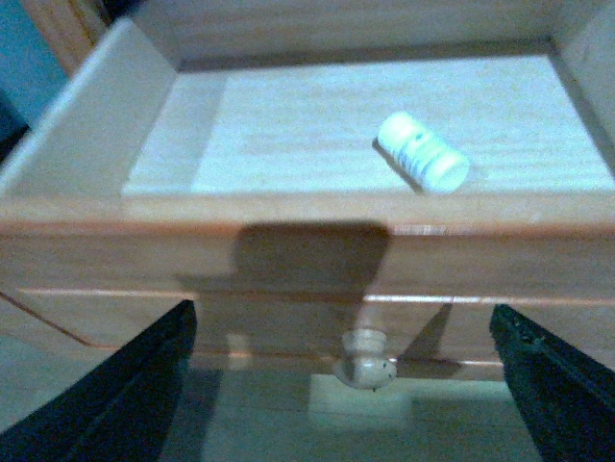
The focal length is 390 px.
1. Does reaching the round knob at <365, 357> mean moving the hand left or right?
right
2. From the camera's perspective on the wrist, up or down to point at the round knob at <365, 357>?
down
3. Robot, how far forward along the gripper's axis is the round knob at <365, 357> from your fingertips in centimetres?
~2.7 cm
